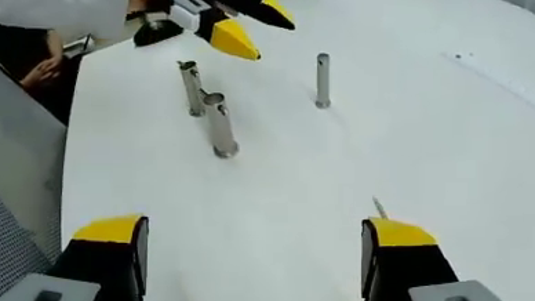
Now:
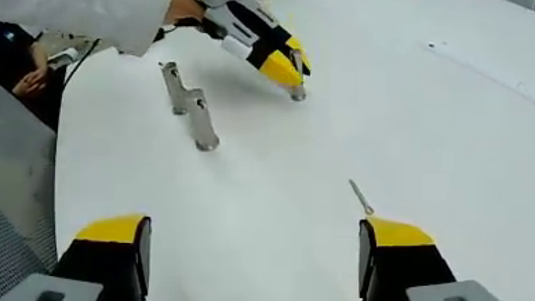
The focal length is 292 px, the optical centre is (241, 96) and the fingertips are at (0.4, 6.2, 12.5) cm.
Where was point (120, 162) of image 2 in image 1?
[132, 162]
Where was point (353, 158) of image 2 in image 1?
[371, 166]
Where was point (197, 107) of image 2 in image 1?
[218, 112]
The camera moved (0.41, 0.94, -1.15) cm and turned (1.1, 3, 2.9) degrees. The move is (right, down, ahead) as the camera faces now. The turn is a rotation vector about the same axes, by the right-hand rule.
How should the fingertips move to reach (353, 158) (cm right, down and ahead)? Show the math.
Same point in image 1: (371, 166)
Lens distortion: too large to triangulate
Depth by eye ≈ 25.9 cm
Right of the camera ≈ 10.7 cm
Down from the camera ≈ 5.9 cm
From the fingertips = (right, down, depth) − fingertips = (10.7, 5.9, 25.9) − (0.4, 6.2, 12.5) = (10.3, -0.3, 13.4) cm
Between the fingers? no
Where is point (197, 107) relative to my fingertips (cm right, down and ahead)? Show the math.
Same point in image 1: (218, 112)
Lens distortion: too large to triangulate
Depth by eye ≈ 26.9 cm
Right of the camera = (x − centre x) × depth ÷ focal length = (197 − 241) × 26.9 ÷ 292 = -4.1 cm
Down from the camera = (y − centre y) × depth ÷ focal length = (107 − 96) × 26.9 ÷ 292 = 1.0 cm
From the fingertips = (right, down, depth) − fingertips = (-4.1, 1.0, 26.9) − (0.4, 6.2, 12.5) = (-4.5, -5.2, 14.4) cm
Between the fingers? no
